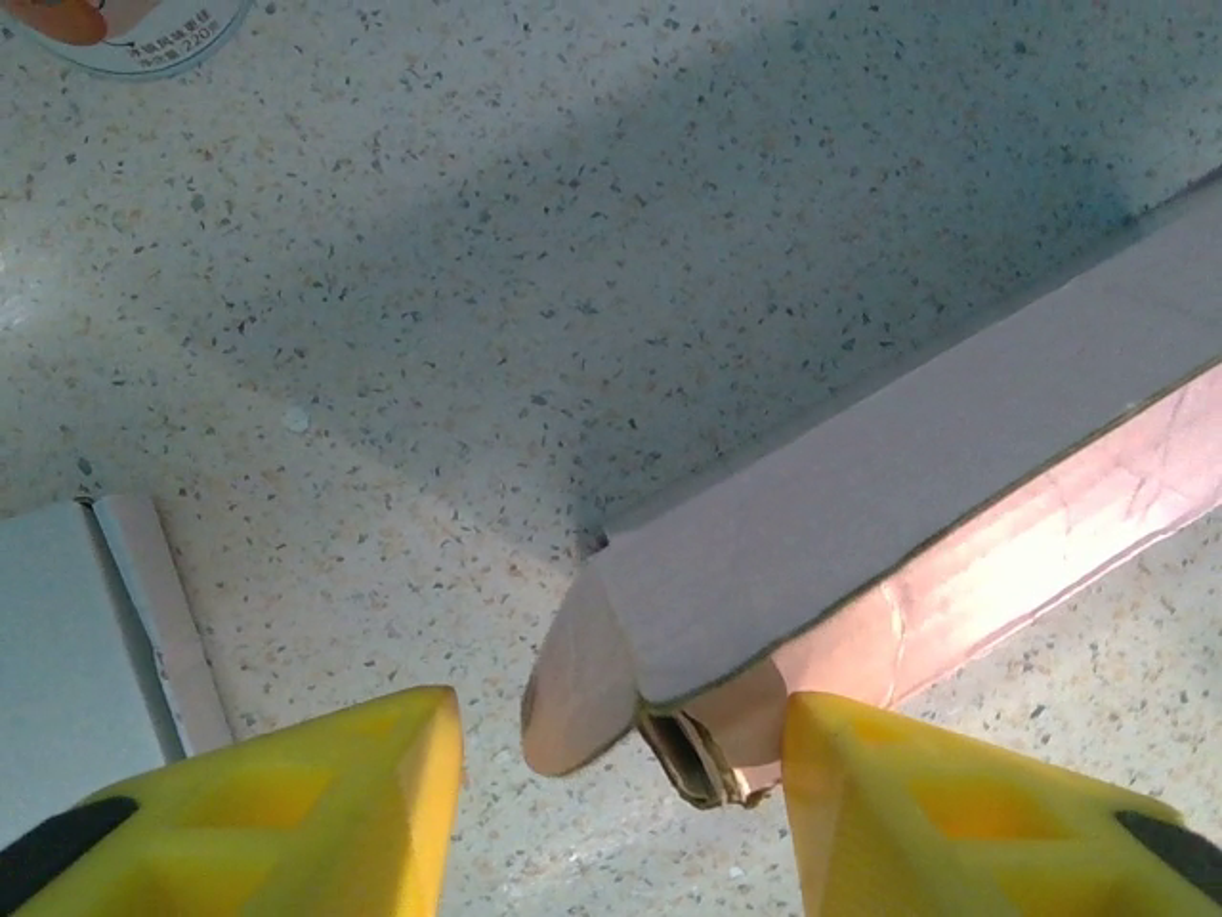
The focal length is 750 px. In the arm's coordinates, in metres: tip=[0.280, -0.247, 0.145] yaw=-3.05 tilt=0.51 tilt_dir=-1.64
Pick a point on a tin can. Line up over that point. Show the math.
Tin can: at (138, 39)
Going straight down, the gripper lands at: (585, 585)
Gap right in the image: about -0.124 m
Gap up in the image: about 0.154 m
Image right, in the arm's axes = (cos(yaw), sin(yaw)) = (cos(-3.05), sin(-3.05)) = (-0.996, -0.091)
Image up, in the arm's axes = (-sin(yaw), cos(yaw)) = (0.091, -0.996)
Move = gap right * image right + gap up * image up = -0.124 * (-0.996, -0.091) + 0.154 * (0.091, -0.996) = (0.138, -0.142) m
New position = tip + move = (0.280, -0.247) + (0.138, -0.142) = (0.418, -0.389) m
Distance to move = sqrt(0.138^2 + (-0.142)^2) = 0.198 m
Lined up to begin with (within 0.02 m)? 0.198 >= 0.02, so no
